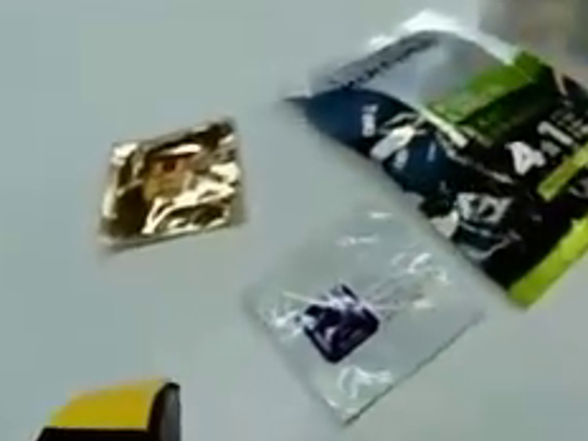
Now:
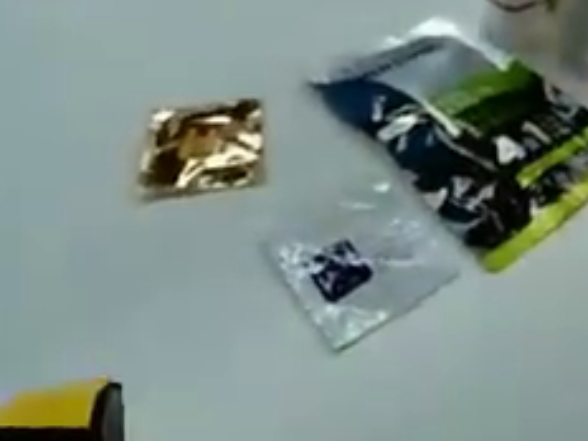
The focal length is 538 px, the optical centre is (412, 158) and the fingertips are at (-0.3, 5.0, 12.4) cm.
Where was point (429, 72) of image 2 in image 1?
[425, 73]
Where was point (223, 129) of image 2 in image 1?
[192, 160]
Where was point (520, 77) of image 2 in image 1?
[530, 71]
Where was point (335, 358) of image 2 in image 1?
[343, 431]
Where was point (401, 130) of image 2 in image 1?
[398, 144]
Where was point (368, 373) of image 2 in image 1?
out of view
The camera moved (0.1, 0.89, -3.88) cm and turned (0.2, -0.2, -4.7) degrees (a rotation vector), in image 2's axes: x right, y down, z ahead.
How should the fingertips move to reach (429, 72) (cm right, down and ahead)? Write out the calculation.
Same point in image 1: (425, 73)
Lens distortion: small
Without the rotation = (425, 73) rotated by (-0.2, 0.2, 4.7) degrees = (434, 76)
Shift in x = 434 - 429 = 5 px, too small to triangulate
Depth ≈ 30.8 cm
Right of the camera = (x - centre x) · depth / focal length = (429 - 412) · 30.8 / 538 = 1.0 cm
Down from the camera = (y - centre y) · depth / focal length = (72 - 158) · 30.8 / 538 = -4.9 cm
From the fingertips = (right, down, depth) - fingertips = (1.0, -4.9, 30.8) - (-0.3, 5.0, 12.4) = (1.3, -9.9, 18.4) cm
Between the fingers? no
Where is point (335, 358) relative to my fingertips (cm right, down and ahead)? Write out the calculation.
Same point in image 1: (343, 431)
Lens distortion: too large to triangulate
Depth ≈ 19.1 cm
Right of the camera ≈ -2.9 cm
Down from the camera ≈ 7.5 cm
From the fingertips = (right, down, depth) - fingertips = (-2.9, 7.5, 19.1) - (-0.3, 5.0, 12.4) = (-2.6, 2.5, 6.7) cm
Between the fingers? no
